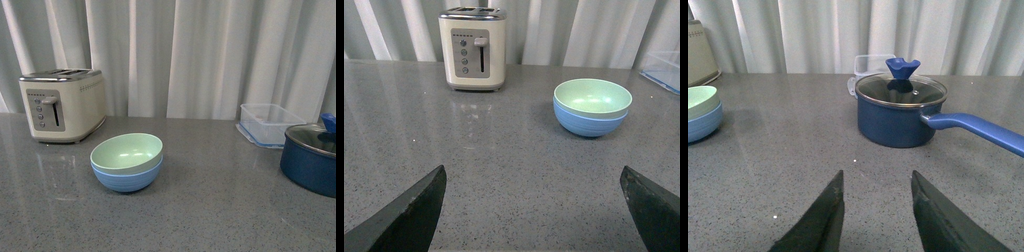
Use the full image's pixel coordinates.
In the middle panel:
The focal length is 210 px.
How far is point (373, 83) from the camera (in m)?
0.58
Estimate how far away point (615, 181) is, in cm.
30.0
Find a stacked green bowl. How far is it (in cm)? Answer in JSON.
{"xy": [592, 97], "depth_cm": 44.3}
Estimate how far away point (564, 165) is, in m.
0.32
